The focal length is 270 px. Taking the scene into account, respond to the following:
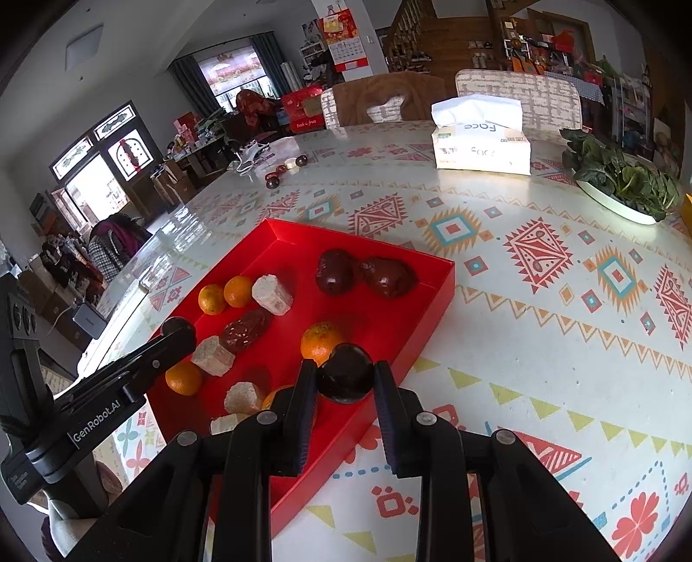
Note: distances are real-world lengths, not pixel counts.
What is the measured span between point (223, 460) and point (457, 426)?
132 mm

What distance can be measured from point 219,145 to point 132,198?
2063mm

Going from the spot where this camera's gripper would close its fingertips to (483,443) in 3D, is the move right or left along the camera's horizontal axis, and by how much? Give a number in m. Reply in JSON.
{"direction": "right", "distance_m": 0.044}

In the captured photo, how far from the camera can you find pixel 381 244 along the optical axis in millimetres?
209

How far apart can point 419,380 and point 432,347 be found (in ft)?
0.087

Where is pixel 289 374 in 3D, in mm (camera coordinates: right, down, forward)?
(-40, 58, 197)

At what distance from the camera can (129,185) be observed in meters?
3.303

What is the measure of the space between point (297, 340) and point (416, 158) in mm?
348

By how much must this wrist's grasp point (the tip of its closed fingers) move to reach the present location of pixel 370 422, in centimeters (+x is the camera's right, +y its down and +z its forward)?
(1.6, 4.0, 2.2)

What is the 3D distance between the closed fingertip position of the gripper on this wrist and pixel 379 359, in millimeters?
60

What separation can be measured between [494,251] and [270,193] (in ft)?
1.318

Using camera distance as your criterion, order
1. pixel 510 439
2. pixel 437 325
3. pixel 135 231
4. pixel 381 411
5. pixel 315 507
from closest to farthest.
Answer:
1. pixel 510 439
2. pixel 381 411
3. pixel 315 507
4. pixel 437 325
5. pixel 135 231

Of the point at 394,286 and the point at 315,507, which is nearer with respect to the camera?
the point at 315,507

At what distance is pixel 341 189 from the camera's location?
376mm

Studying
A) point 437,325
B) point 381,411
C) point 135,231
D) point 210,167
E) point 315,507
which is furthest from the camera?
point 210,167

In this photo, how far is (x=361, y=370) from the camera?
0.112m

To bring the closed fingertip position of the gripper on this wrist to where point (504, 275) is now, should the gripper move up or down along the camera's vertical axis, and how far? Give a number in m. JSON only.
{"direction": "up", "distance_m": 0.056}

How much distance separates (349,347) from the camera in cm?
12.0

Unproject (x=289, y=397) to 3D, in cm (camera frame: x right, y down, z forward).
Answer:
(-1.9, 3.6, 9.2)

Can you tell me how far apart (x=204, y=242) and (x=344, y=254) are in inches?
12.48

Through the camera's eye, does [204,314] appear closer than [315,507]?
No

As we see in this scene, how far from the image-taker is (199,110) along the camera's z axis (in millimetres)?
3806

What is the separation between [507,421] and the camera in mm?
126

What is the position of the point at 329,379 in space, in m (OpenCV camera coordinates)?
(-0.005, 0.035, 0.111)

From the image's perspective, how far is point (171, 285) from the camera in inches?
14.61

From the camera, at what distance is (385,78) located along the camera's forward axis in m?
0.638

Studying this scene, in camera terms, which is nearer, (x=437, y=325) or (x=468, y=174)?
(x=437, y=325)
